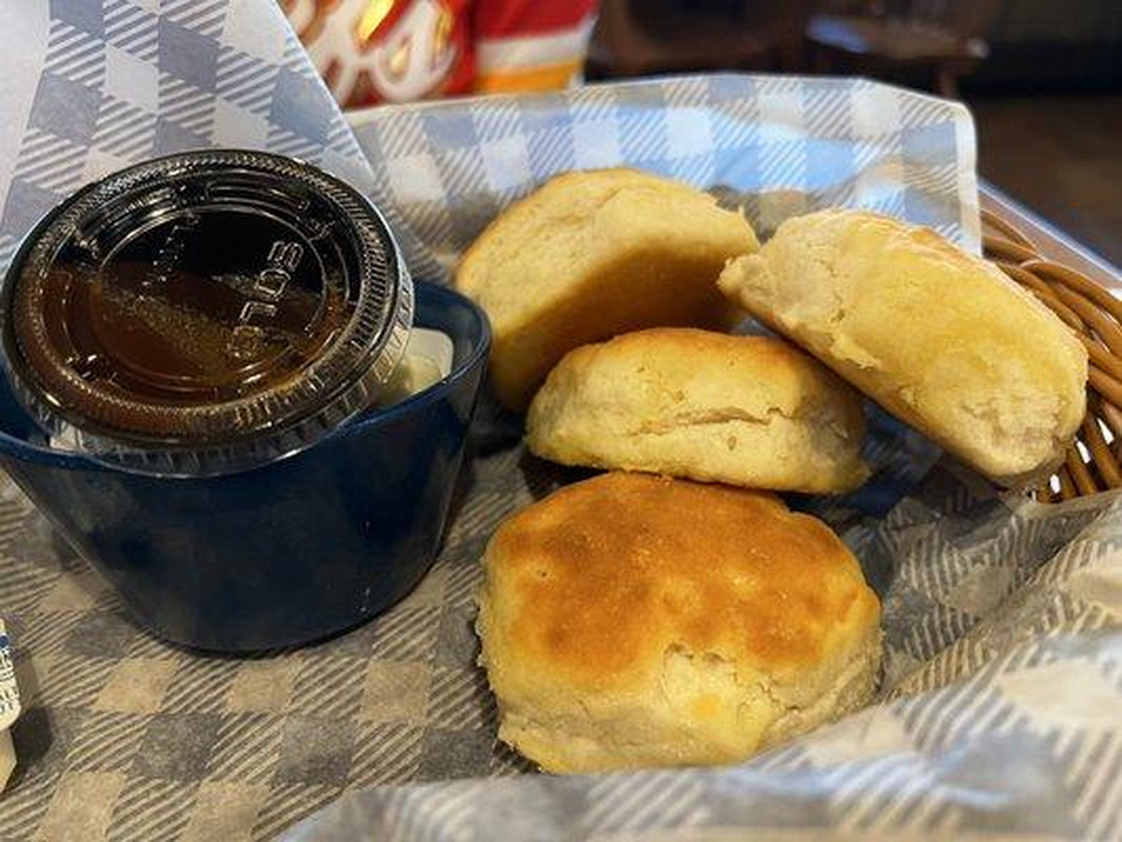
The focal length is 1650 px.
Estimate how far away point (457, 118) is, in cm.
36.9
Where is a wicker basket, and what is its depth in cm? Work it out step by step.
Position in the image: (1097, 344)
Endpoints: (992, 213), (1112, 487)
Size in pixels = √((1112 - 992)² + (487 - 213)²) = 299 px
True size ≈ 5.6 cm
Distance from the camera = focal length · true size / size in pixels = 1650 · 5.6 / 299 = 30.9 cm
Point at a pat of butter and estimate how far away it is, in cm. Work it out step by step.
Position in the image: (419, 365)
Endpoints: (384, 405), (447, 335)
Size in pixels = √((447 - 384)² + (405 - 335)²) = 94 px
True size ≈ 1.8 cm
Distance from the camera = focal length · true size / size in pixels = 1650 · 1.8 / 94 = 31.6 cm
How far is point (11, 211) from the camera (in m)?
0.318
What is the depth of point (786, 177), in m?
0.372
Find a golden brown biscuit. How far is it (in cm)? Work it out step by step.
Position in the image: (668, 626)
Endpoints: (478, 626), (878, 622)
Size in pixels = √((878 - 478)² + (626 - 622)²) = 400 px
True size ≈ 6.6 cm
Distance from the camera = focal length · true size / size in pixels = 1650 · 6.6 / 400 = 27.2 cm
